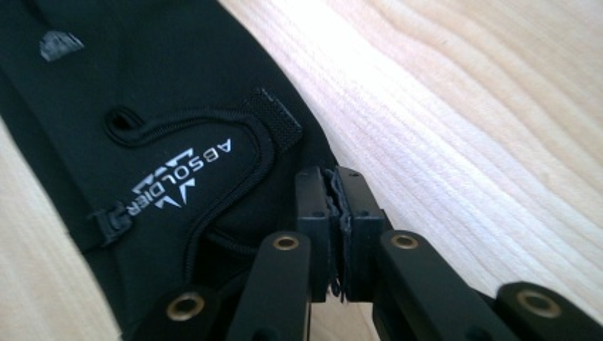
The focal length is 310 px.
So how much further back is the surface at <536, 14> than the surface at <179, 206>, then?
[A] 0.023 m
[B] 0.046 m
[C] 0.011 m
[D] 0.006 m
Answer:
[B] 0.046 m
i need the depth for the black glove at <164, 134>
[A] 0.112 m
[B] 0.231 m
Answer:
[A] 0.112 m
Could you estimate how far the surface at <315, 304> is from the camera?
[A] 0.070 m
[B] 0.117 m
Answer:
[B] 0.117 m
How far are the black glove at <164, 134> and the surface at <235, 161> from each other?
[A] 0.029 m
[B] 0.061 m
[C] 0.127 m
[D] 0.265 m
Answer:
[A] 0.029 m
What distance is the surface at <475, 134> from the camera at?
[A] 0.134 m
[B] 0.237 m
Answer:
[A] 0.134 m
Quick one: depth of the surface at <235, 161>?
[A] 0.057 m
[B] 0.107 m
Answer:
[B] 0.107 m
Depth to the surface at <145, 276>, please.
[A] 0.162 m
[B] 0.058 m
[C] 0.271 m
[D] 0.097 m
Answer:
[D] 0.097 m
what is distance of the surface at <128, 239> to the camera
[A] 0.049 m
[B] 0.011 m
[C] 0.101 m
[D] 0.023 m
Answer:
[C] 0.101 m
